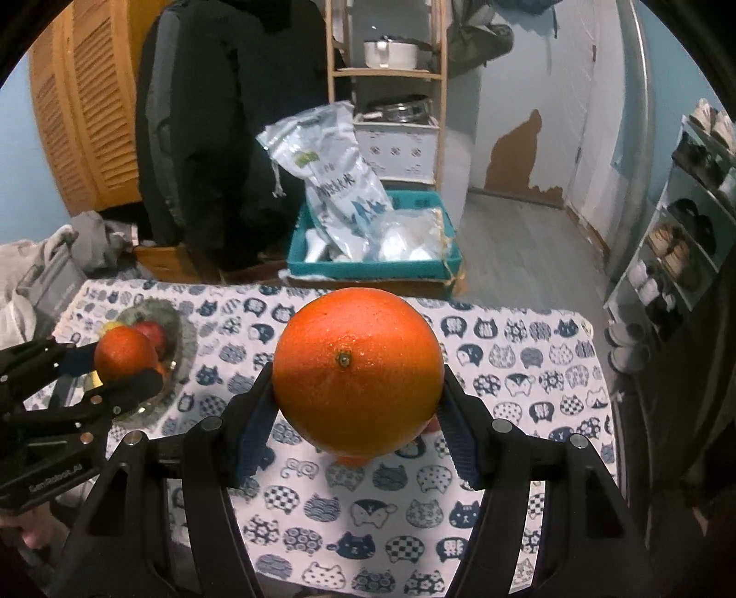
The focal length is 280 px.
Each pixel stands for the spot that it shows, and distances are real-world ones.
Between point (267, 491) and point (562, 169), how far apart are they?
1938 millimetres

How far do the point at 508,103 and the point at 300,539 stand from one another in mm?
1749

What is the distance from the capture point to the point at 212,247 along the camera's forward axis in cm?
65.3

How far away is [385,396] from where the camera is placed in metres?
0.087

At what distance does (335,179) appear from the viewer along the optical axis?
22.90 inches

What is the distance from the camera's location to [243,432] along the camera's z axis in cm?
7.3

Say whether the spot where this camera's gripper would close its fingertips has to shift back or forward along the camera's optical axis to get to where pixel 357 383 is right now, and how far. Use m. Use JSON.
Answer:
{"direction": "back", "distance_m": 0.042}

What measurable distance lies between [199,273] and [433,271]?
81.0cm

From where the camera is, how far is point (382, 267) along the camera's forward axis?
1.772ft

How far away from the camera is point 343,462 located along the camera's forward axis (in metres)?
0.293

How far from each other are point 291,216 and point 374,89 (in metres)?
0.563

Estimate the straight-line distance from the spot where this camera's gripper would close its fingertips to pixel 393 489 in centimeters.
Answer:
23.0

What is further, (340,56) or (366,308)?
(340,56)

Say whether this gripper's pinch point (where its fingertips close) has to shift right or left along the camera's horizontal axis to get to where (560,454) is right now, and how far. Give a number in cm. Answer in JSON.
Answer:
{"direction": "right", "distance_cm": 6.2}

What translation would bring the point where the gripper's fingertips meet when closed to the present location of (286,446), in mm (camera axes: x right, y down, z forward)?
(-85, 144, 176)

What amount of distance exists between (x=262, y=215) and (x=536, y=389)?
0.692m

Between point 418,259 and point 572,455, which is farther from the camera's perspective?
point 418,259

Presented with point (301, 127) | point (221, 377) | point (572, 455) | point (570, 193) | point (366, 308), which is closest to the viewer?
point (572, 455)

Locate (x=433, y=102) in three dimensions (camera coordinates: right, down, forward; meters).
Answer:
(0.254, -0.641, 0.748)

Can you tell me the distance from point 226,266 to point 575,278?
57.18 inches

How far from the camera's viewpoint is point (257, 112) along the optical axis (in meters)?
0.496

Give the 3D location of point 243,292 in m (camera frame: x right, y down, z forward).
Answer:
(-0.191, -0.008, 0.455)

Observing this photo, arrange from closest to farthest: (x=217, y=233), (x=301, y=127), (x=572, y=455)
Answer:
(x=572, y=455)
(x=301, y=127)
(x=217, y=233)

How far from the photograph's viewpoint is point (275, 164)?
502 millimetres

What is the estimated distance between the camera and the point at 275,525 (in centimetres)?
22.7

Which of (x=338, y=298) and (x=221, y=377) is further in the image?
(x=221, y=377)

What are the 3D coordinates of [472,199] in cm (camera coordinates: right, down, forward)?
(65.7, -55.0, 143.7)
